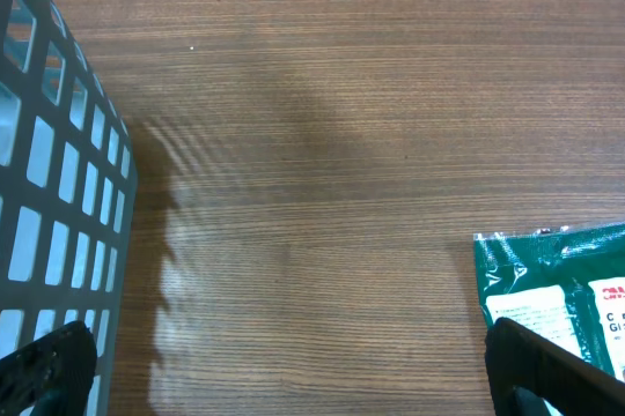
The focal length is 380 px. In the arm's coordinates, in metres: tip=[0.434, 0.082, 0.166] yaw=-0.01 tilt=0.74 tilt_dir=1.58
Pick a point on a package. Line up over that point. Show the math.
Package: at (570, 277)
Going straight down, the gripper lands at: (295, 327)
Gap right in the image ≈ 0.197 m
Gap up in the image ≈ 0.035 m
Image right, in the arm's axes = (cos(yaw), sin(yaw)) = (cos(-0.01), sin(-0.01)) = (1.000, -0.010)
Image up, in the arm's axes = (-sin(yaw), cos(yaw)) = (0.010, 1.000)
Move = gap right × image right + gap up × image up = 0.197 × (1.000, -0.010) + 0.035 × (0.010, 1.000) = (0.197, 0.033) m
New position = tip + move = (0.434, 0.082) + (0.197, 0.033) = (0.631, 0.115) m
Length of the move = √(0.197² + 0.033²) = 0.200 m
Lined up to begin with (within 0.02 m)? 0.200 ≥ 0.02, so no
